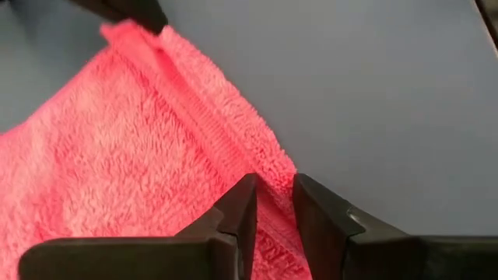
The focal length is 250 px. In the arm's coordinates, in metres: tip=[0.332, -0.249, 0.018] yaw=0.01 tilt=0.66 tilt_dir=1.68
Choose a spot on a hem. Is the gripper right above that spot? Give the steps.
Hem: at (233, 148)
Spot straight below the gripper: (274, 187)
Offset right in the image: about -0.019 m
Offset up in the image: about 0.019 m
Image right, in the arm's axes = (cos(yaw), sin(yaw)) = (cos(0.01), sin(0.01)) = (1.000, 0.010)
Image up, in the arm's axes = (-sin(yaw), cos(yaw)) = (-0.010, 1.000)
Move = offset right * image right + offset up * image up = -0.019 * (1.000, 0.010) + 0.019 * (-0.010, 1.000) = (-0.019, 0.019) m
Target = tip + move = (0.332, -0.249) + (-0.019, 0.019) = (0.313, -0.230) m
Distance to move = sqrt((-0.019)^2 + 0.019^2) = 0.027 m
Lined up (within 0.02 m)? 0.027 >= 0.02, so no
